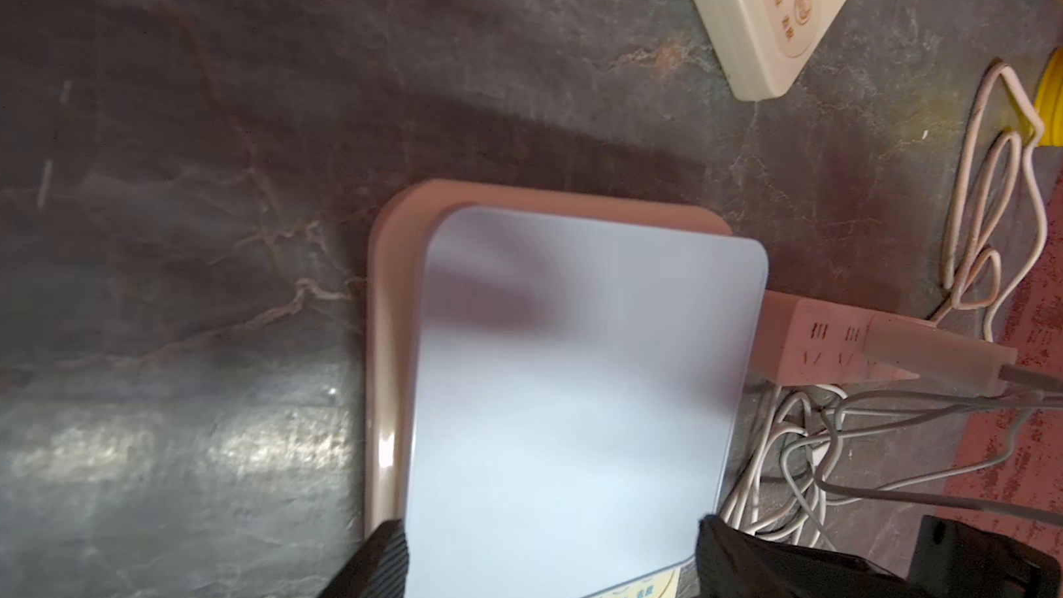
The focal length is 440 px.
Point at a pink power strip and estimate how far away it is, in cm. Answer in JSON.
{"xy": [810, 332], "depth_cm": 23.0}
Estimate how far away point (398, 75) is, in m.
0.122
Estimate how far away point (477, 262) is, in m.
0.111
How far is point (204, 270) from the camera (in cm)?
10.7
